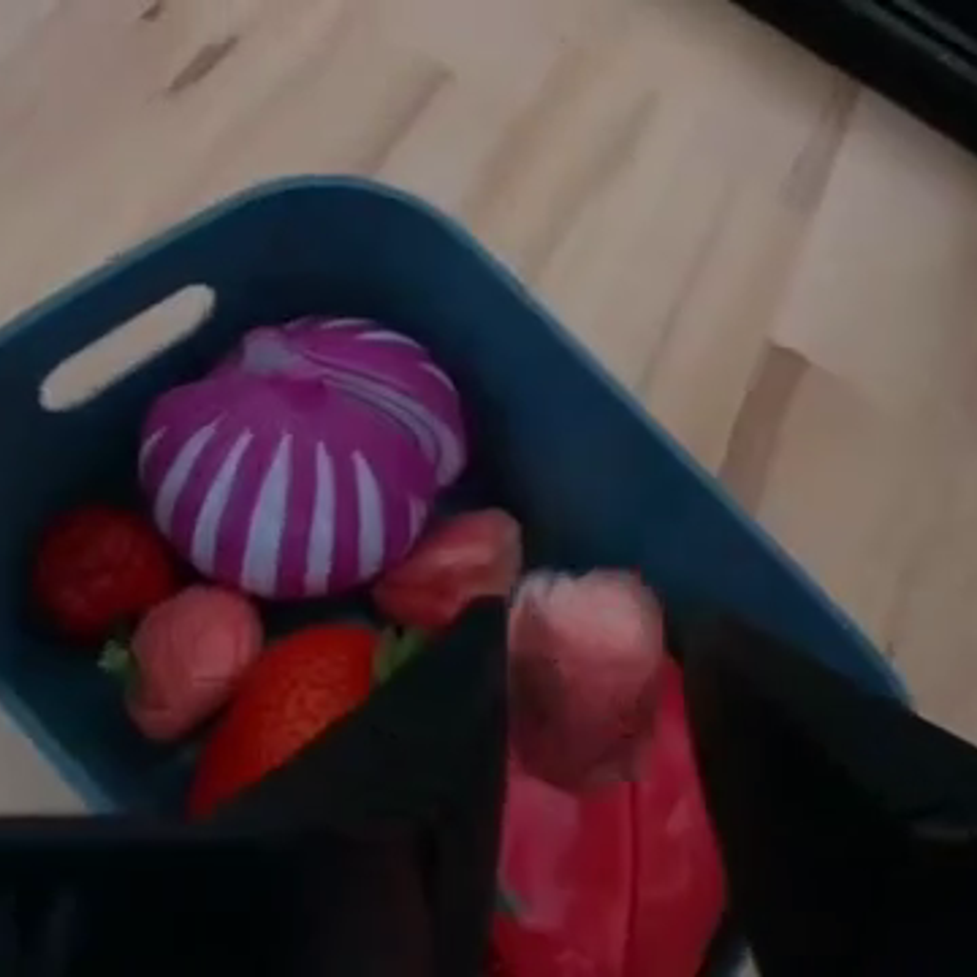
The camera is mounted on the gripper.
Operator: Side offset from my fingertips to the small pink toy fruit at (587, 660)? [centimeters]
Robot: left: 0.2
